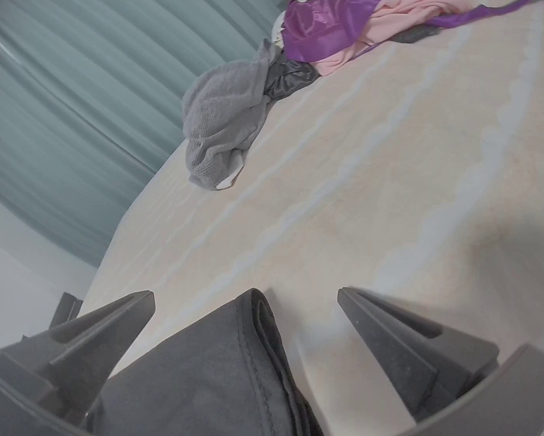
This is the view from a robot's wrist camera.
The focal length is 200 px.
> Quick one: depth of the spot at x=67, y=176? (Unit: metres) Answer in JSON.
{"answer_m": 1.16}
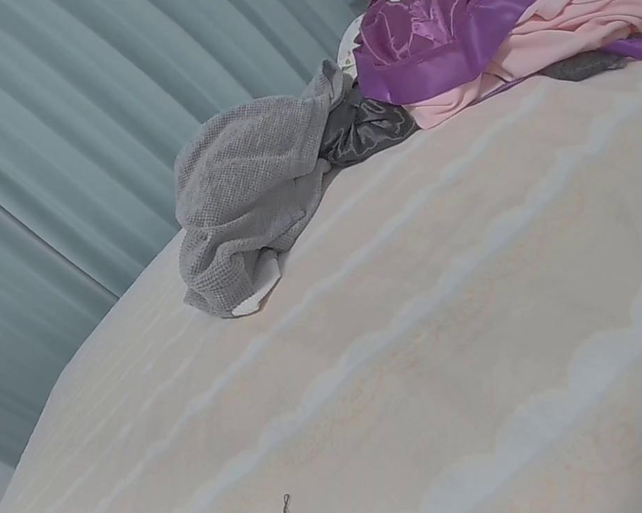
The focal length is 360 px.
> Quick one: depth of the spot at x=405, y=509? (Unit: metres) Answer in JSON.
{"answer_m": 0.09}
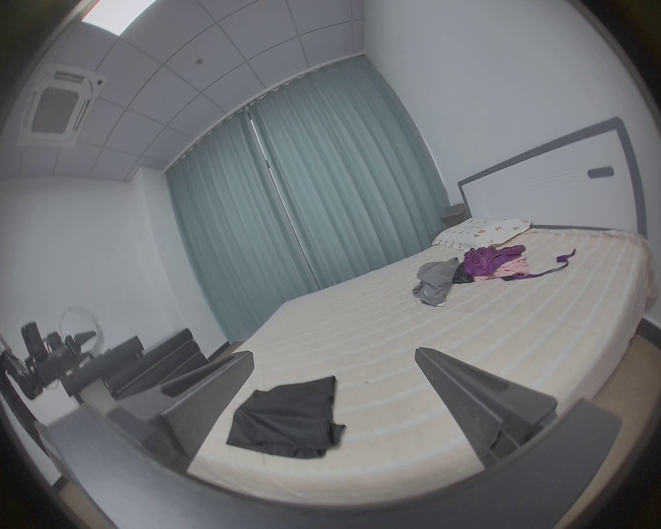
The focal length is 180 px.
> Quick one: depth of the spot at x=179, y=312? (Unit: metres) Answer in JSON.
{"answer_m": 1.78}
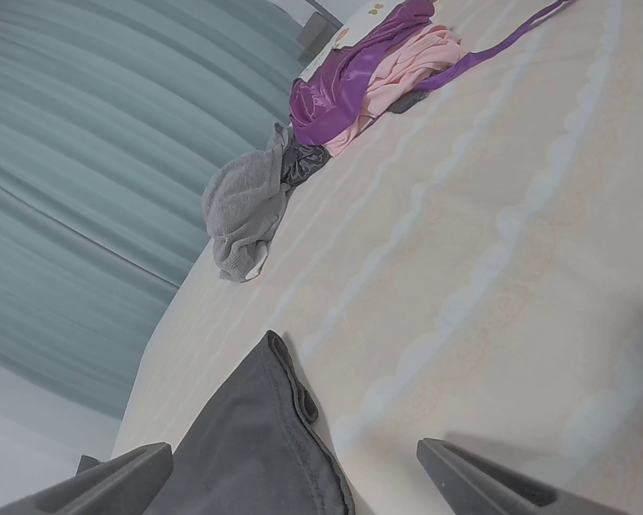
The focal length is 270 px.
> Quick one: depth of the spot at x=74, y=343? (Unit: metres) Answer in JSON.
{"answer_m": 1.43}
